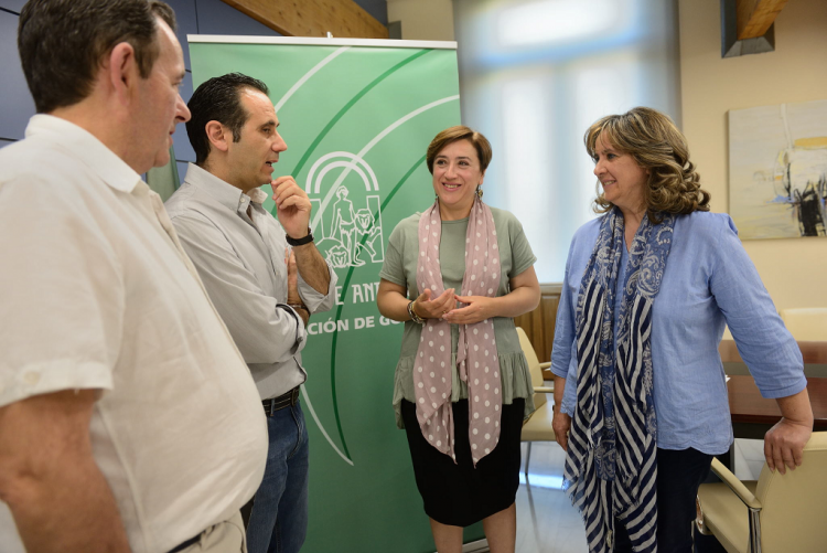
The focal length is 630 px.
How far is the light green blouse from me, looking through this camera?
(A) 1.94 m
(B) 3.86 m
(A)
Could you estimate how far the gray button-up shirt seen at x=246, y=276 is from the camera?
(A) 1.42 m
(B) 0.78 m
(A)
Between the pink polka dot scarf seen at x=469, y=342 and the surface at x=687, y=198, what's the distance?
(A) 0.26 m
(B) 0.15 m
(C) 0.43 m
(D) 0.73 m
(D)
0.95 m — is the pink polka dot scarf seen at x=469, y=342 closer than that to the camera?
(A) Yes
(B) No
(B)
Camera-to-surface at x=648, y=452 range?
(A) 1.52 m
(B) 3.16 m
(A)
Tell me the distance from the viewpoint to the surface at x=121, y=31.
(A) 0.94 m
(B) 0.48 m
(A)
